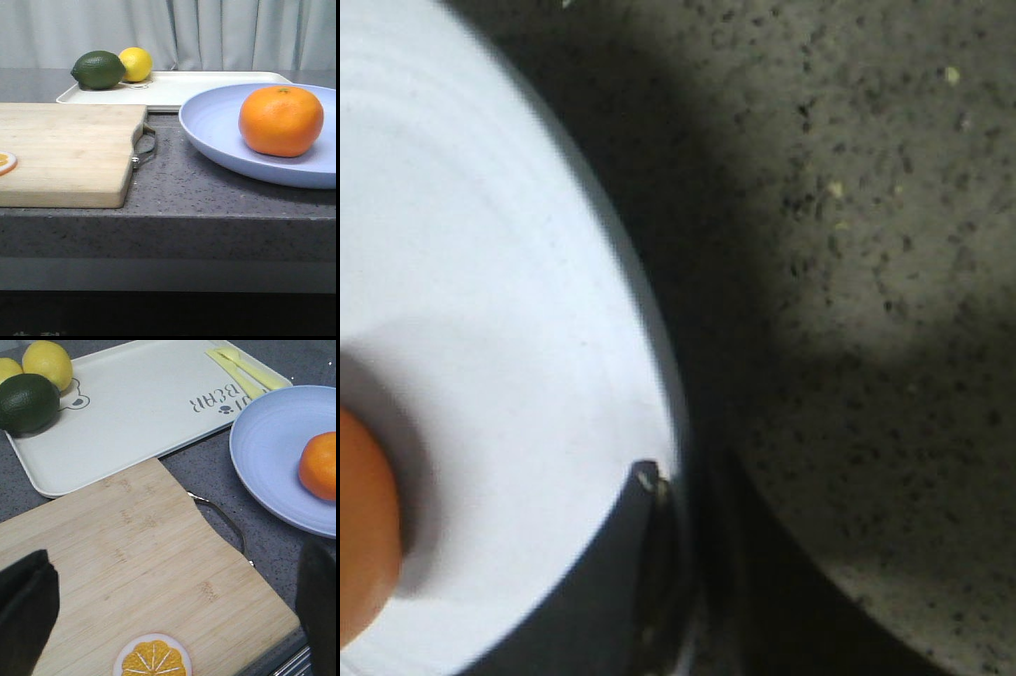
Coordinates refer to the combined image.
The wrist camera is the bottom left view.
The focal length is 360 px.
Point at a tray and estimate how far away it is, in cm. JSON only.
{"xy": [148, 414], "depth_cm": 49.7}
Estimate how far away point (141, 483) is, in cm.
39.5
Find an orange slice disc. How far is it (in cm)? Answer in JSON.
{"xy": [153, 664], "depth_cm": 27.1}
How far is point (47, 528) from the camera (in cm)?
35.8
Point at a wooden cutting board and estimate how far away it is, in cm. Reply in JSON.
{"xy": [127, 576], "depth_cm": 32.2}
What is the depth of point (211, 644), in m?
0.284
